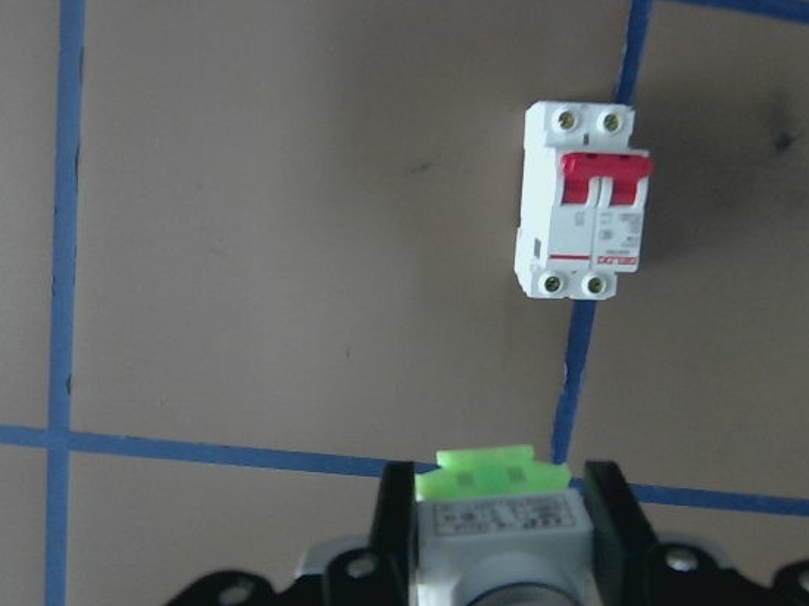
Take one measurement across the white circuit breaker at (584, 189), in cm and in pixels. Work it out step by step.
Real size ~ 7.6 cm
Edge pixels: (576, 297), (591, 104)
Apparent size = sqrt((591 - 576)**2 + (297 - 104)**2) = 194 px
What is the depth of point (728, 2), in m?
0.294
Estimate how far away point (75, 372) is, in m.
0.310
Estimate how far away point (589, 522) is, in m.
0.134
